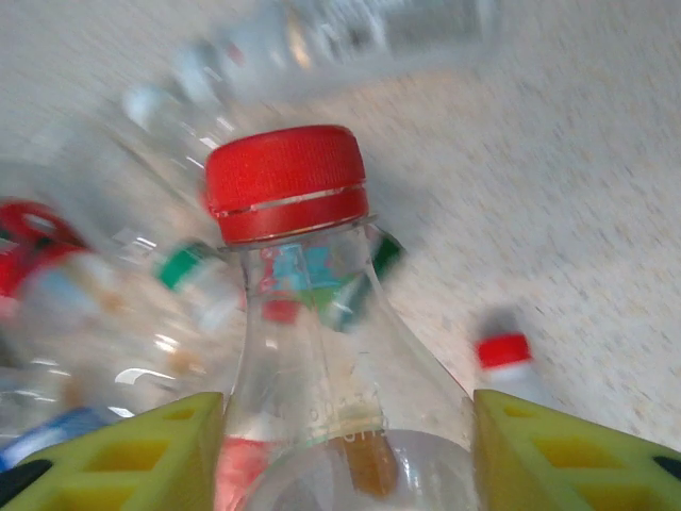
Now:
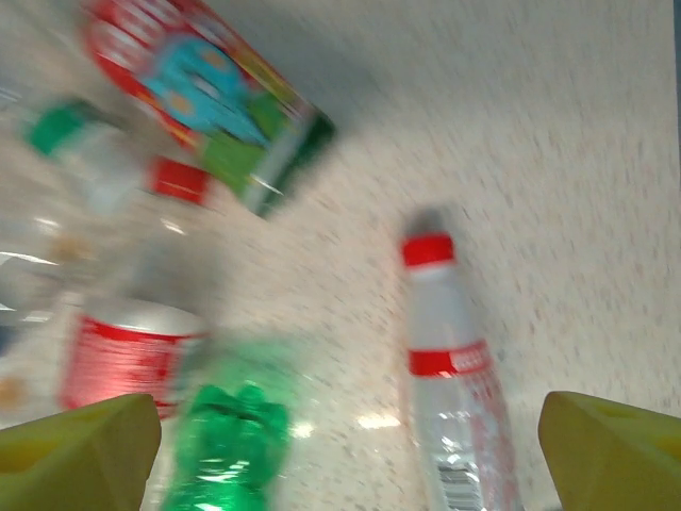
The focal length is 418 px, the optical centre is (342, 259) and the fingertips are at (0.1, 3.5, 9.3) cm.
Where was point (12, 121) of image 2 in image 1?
[148, 262]
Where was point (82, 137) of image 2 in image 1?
[197, 272]
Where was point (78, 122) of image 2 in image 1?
[195, 260]
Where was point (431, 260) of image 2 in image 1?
[507, 361]
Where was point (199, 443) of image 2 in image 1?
out of view
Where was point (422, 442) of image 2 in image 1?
out of view
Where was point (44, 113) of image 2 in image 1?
[170, 255]
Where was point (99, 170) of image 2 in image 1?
[209, 297]
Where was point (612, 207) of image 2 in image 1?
out of view
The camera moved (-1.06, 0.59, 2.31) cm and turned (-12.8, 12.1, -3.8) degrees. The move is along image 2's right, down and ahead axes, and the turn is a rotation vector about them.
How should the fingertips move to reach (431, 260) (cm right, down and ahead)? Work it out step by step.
Same point in image 1: (507, 361)
Lens distortion: small
Corrected for the turn = (507, 361) rotated by (12.8, -12.1, 3.8) degrees = (405, 269)
Shift in x = 405 - 431 = -26 px
Pixels from centre = 405 - 342 = 63 px
Depth = (focal length * move right - pixels from centre * move ahead) / shift = (418 * (-1.06) - 63 * 2.31) / (-26) = (-443.08 - 145.53) / (-26) = -588.61 / (-26) = 22.6 cm
Right of the camera = (x - centre x) * depth / focal length = (431 - 342) * 22.6 / 418 = 4.8 cm
Down from the camera = (y - centre y) * depth / focal length = (260 - 259) * 22.6 / 418 = 0.1 cm
From the fingertips = (right, down, depth) - fingertips = (4.8, 0.1, 22.6) - (0.1, 3.5, 9.3) = (4.7, -3.4, 13.3) cm
Is that point where the fingertips would close? no
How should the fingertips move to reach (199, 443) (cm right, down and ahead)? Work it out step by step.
Same point in image 1: out of view, so can't triangulate
Estimated depth ~ 20.8 cm
Right of the camera = (x - centre x) * depth / focal length = (199 - 342) * 20.8 / 418 = -7.1 cm
Down from the camera = (y - centre y) * depth / focal length = (443 - 259) * 20.8 / 418 = 9.2 cm
From the fingertips = (right, down, depth) - fingertips = (-7.1, 9.2, 20.8) - (0.1, 3.5, 9.3) = (-7.2, 5.7, 11.5) cm
Is that point where the fingertips would close? no
